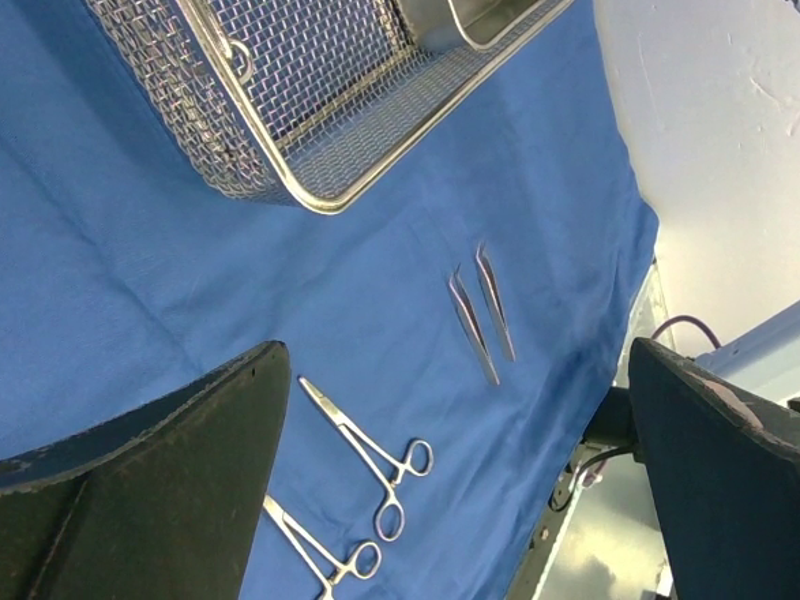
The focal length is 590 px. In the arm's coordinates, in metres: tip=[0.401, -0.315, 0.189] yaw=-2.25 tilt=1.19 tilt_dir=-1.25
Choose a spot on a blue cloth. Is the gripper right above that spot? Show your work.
Blue cloth: pixel (82, 278)
Going straight down, the gripper lands at: (135, 321)
Error right in the image ≈ -0.021 m
Error up in the image ≈ 0.019 m
Image right, in the arm's axes = (cos(yaw), sin(yaw)) = (cos(-2.25), sin(-2.25)) = (-0.628, -0.778)
Image up, in the arm's axes = (-sin(yaw), cos(yaw)) = (0.778, -0.628)
Move = error right × image right + error up × image up = -0.021 × (-0.628, -0.778) + 0.019 × (0.778, -0.628) = (0.028, 0.004) m
Goal = tip + move = (0.401, -0.315) + (0.028, 0.004) = (0.429, -0.311) m
Length of the move = √(0.028² + 0.004²) = 0.028 m
Lined up (within 0.02 m)? 0.028 ≥ 0.02, so no
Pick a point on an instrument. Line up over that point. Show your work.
Instrument: pixel (391, 507)
Going straight down, the gripper lands at: (135, 321)
Error right in the image ≈ 0.166 m
Error up in the image ≈ -0.133 m
Image right, in the arm's axes = (cos(yaw), sin(yaw)) = (cos(-2.25), sin(-2.25)) = (-0.628, -0.778)
Image up, in the arm's axes = (-sin(yaw), cos(yaw)) = (0.778, -0.628)
Move = error right × image right + error up × image up = 0.166 × (-0.628, -0.778) + (-0.133) × (0.778, -0.628) = (-0.208, -0.046) m
Goal = tip + move = (0.401, -0.315) + (-0.208, -0.046) = (0.193, -0.361) m
Length of the move = √((-0.208)² + (-0.046)²) = 0.213 m
Lined up before moving (within 0.02 m)? 0.213 ≥ 0.02, so no
